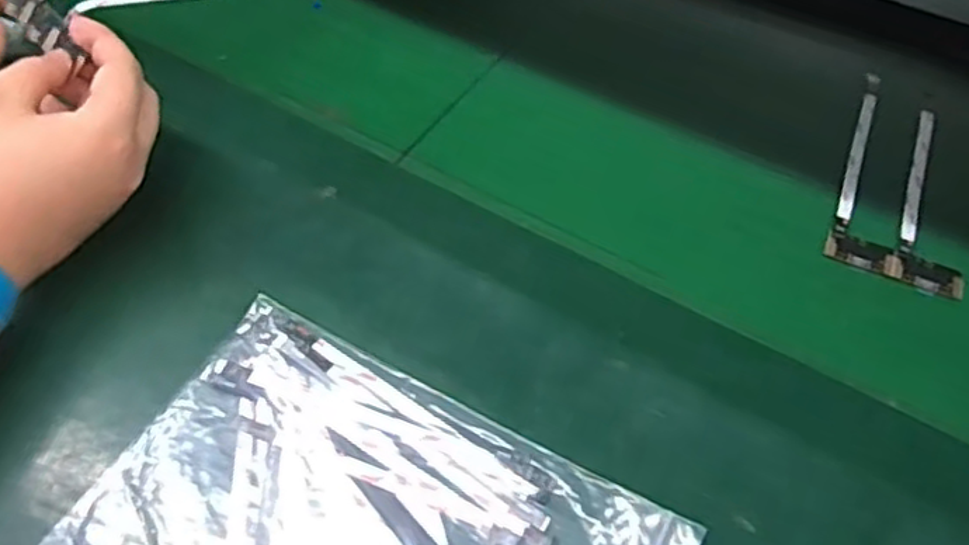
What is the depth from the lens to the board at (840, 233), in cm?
50.6
